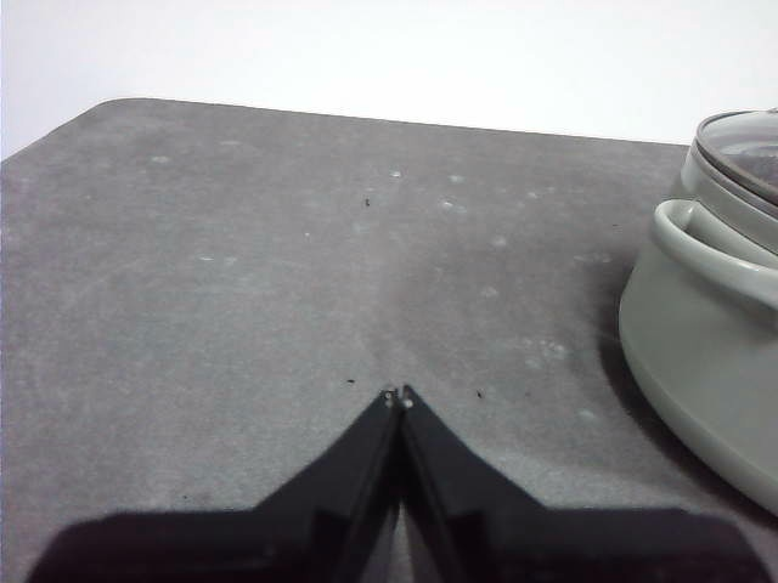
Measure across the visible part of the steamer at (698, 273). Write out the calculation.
Real span ~ 16.9 cm
Opposite edges: (698, 126), (698, 457)
Span in the image = 457 - 126 = 331 px
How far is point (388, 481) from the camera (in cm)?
10.9
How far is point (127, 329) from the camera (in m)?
0.329
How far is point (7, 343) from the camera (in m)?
0.310
